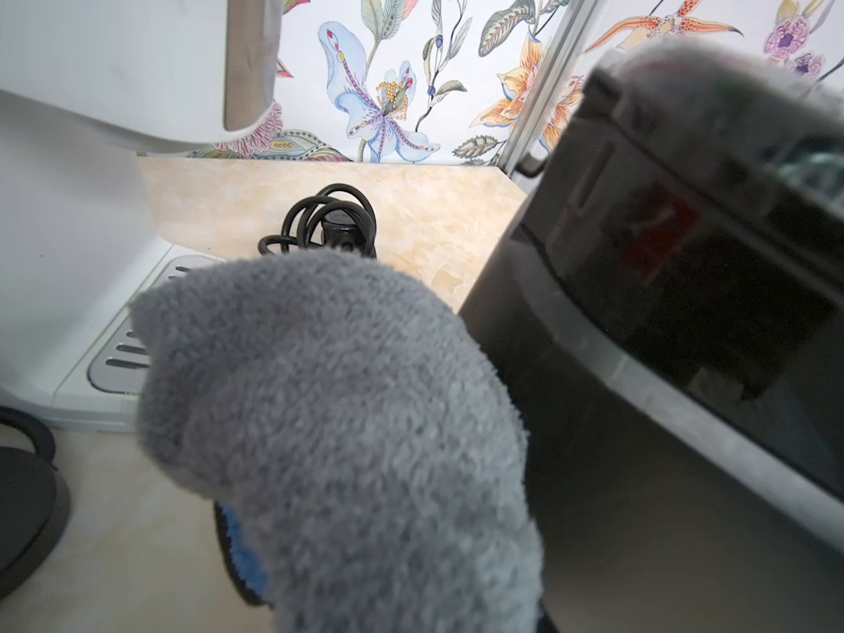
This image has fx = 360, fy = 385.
* **the white machine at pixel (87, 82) forward separation from the gripper tips along the approach axis:** 0.058 m
* **the drip tray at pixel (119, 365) along-axis distance ahead of gripper:** 0.093 m
* **EE-frame vertical error the white machine:** Up: 0.097 m
* **lateral gap from the fingertips to the drip tray:** Left: 0.180 m
* **required lateral move for the white machine:** Left
